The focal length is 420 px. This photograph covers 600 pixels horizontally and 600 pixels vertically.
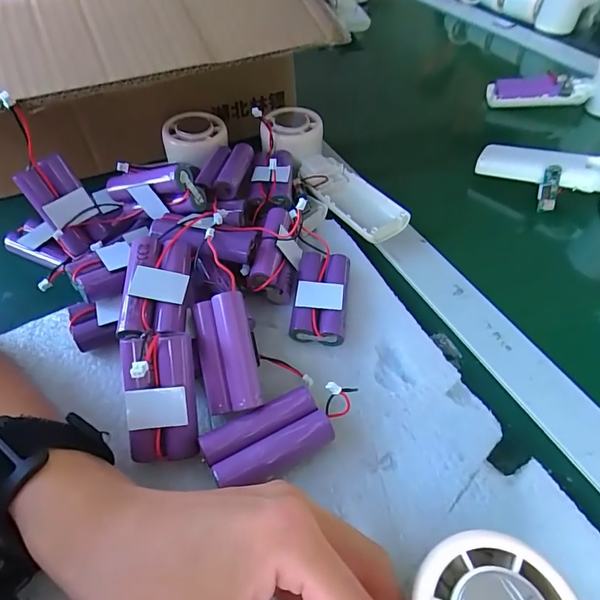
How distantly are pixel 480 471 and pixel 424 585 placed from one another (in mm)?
89

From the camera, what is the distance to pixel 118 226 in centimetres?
32.2

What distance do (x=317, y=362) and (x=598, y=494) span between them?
16.9 centimetres

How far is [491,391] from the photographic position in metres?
0.27

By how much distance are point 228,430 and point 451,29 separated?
86.6 cm

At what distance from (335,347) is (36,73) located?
0.25 m

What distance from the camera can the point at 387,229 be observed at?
33.2 centimetres

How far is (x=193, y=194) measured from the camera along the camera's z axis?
29.2cm

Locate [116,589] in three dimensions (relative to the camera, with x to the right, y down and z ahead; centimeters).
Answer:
(-6.0, 9.5, 13.8)

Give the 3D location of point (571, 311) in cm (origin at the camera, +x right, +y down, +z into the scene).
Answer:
(29.5, 1.2, 46.0)

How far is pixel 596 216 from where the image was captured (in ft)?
1.28

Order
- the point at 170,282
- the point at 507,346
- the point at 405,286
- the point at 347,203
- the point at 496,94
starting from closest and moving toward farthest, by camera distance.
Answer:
the point at 170,282, the point at 507,346, the point at 405,286, the point at 347,203, the point at 496,94

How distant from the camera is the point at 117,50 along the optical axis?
27.5 cm

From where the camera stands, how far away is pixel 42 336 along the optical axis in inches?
11.56

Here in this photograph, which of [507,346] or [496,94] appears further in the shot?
[496,94]

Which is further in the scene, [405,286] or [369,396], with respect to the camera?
[405,286]

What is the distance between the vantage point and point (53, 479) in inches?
6.69

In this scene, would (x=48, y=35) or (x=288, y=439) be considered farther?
(x=48, y=35)

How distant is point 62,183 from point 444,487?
12.36 inches

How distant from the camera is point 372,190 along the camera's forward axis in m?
0.36

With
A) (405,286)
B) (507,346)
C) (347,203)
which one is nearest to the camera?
(507,346)

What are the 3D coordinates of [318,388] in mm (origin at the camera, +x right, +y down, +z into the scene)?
(11, 54, 260)

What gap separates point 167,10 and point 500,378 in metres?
0.34
